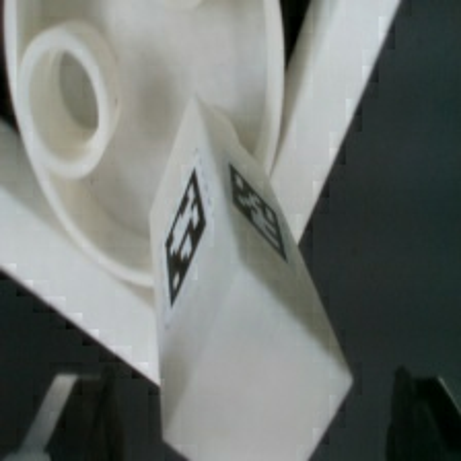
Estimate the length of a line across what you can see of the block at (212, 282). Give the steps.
Real size: about 5.0 cm
Edge pixels: (156, 286), (310, 276)
Size in pixels = sqrt((310 - 156)^2 + (286 - 276)^2) = 154 px
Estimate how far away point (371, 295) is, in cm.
18.8
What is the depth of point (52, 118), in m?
0.132
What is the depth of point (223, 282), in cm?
7.7
